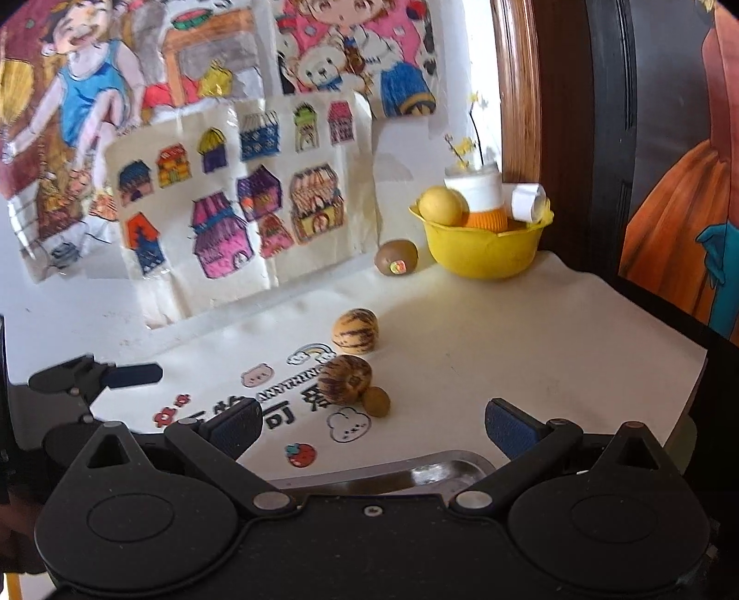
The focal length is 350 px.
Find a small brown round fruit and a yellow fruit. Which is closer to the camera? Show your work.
Small brown round fruit: at (345, 378), depth ≈ 31.6 cm
Yellow fruit: at (442, 205), depth ≈ 42.1 cm
Compare the depths: 31.6 < 42.1
Closer to the camera: small brown round fruit
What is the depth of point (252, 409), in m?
0.12
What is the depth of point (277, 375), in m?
0.39
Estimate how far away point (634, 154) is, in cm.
46.2
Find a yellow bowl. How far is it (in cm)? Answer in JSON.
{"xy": [465, 250], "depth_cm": 44.4}
